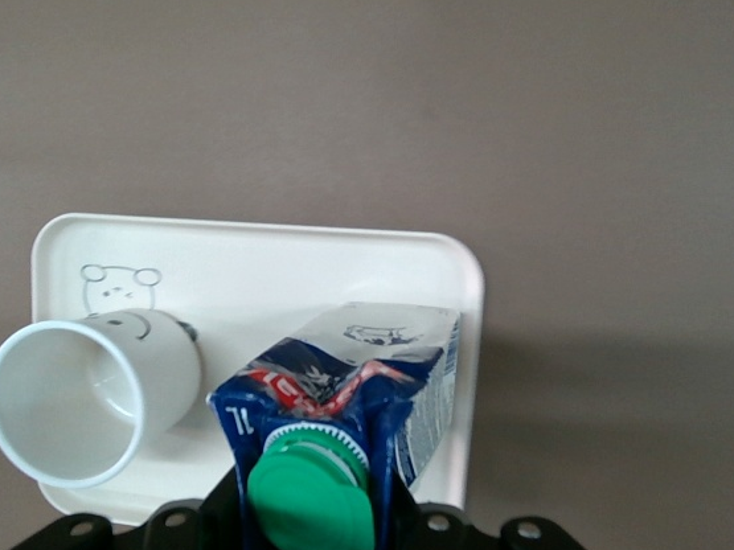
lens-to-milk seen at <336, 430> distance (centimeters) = 11.7
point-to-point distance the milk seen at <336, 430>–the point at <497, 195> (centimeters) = 24.3
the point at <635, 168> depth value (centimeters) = 31.6
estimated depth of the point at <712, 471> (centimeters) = 32.1
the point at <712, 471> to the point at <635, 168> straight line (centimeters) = 19.6
